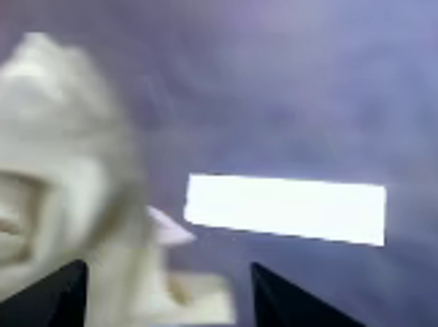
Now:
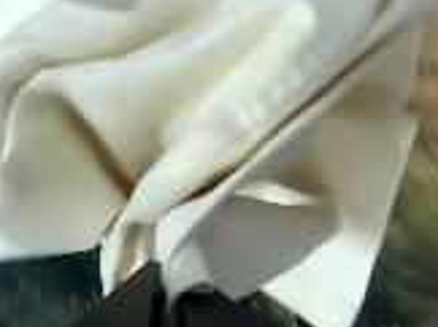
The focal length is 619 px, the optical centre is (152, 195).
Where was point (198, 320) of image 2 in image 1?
on the gripper
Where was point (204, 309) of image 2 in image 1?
on the gripper
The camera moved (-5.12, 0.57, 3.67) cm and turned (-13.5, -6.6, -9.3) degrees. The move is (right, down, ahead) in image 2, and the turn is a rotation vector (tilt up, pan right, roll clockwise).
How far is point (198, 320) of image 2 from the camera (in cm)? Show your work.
Match in image 1: it moves with the camera, so can't triangulate
Depth by eye ≈ 12.3 cm
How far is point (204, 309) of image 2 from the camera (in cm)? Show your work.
Match in image 1: it moves with the camera, so can't triangulate
Depth by eye ≈ 12.8 cm
